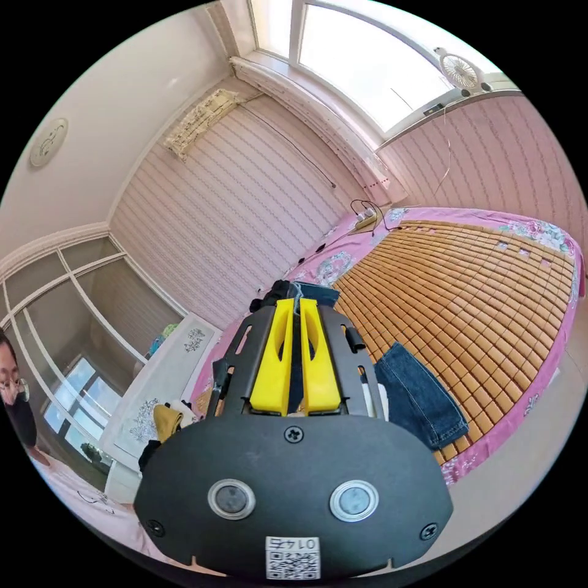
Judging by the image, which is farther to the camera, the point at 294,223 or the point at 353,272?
the point at 294,223

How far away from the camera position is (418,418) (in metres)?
0.250

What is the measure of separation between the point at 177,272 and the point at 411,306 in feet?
7.292

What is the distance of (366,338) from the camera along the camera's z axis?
0.521m

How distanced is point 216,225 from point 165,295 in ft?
3.549

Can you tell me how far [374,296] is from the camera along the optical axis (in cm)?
62.5

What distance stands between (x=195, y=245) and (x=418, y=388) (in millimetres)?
2123

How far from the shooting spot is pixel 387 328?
0.481 metres

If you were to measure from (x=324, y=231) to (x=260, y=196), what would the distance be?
2.573 ft

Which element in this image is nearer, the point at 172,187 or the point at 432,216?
the point at 432,216

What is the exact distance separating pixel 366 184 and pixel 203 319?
8.442ft

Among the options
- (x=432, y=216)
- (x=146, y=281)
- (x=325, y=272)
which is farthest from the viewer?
(x=146, y=281)

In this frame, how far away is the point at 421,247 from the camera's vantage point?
576 mm

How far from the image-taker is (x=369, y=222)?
1.090 m

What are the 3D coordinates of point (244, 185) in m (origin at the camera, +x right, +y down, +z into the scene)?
(-0.522, -1.186, 1.517)

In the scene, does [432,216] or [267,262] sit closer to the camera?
[432,216]

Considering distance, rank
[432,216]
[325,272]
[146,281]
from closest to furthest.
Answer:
[432,216], [325,272], [146,281]

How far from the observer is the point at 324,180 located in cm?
158.0

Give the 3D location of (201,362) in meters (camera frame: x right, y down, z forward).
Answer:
(-1.068, 0.710, 1.736)

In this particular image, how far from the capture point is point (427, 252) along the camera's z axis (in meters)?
0.530

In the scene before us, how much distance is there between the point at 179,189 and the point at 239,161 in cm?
72.5

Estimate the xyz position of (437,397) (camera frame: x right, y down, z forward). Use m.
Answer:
(0.294, 0.201, 0.247)

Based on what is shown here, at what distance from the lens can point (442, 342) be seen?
0.313 metres
